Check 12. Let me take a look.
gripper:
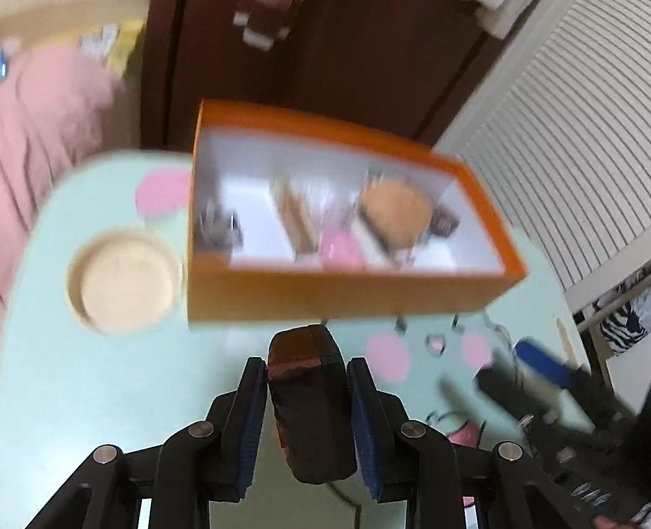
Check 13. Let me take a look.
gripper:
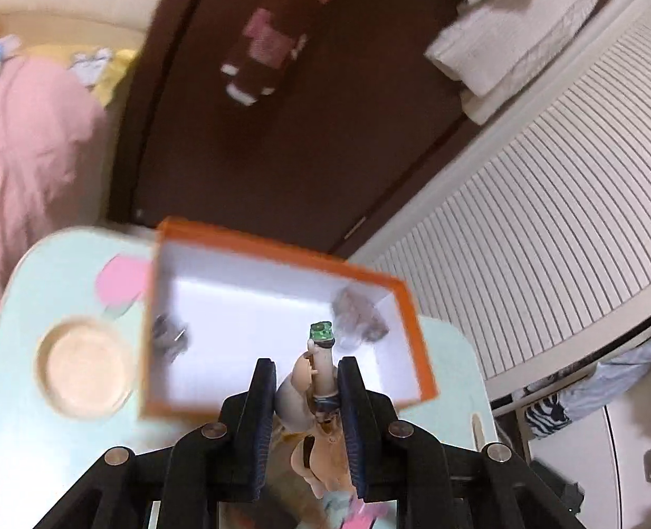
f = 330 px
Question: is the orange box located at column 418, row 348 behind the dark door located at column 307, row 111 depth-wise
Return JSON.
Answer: {"estimate": false}

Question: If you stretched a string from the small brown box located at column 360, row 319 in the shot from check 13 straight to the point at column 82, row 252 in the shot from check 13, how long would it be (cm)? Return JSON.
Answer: {"estimate_cm": 25.8}

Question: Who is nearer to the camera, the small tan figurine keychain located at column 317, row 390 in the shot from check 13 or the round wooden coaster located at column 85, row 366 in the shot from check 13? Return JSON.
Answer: {"estimate": "small tan figurine keychain"}

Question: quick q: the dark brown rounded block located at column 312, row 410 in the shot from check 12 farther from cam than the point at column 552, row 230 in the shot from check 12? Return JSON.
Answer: {"estimate": false}

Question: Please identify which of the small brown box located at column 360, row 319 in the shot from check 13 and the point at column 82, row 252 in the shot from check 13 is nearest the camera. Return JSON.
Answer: {"estimate": "point at column 82, row 252 in the shot from check 13"}

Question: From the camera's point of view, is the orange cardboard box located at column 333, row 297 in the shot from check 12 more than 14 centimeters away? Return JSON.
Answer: {"estimate": true}

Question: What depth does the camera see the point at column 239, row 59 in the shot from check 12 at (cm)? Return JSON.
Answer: {"estimate_cm": 57.9}

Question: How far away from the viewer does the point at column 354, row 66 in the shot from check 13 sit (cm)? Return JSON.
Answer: {"estimate_cm": 59.0}

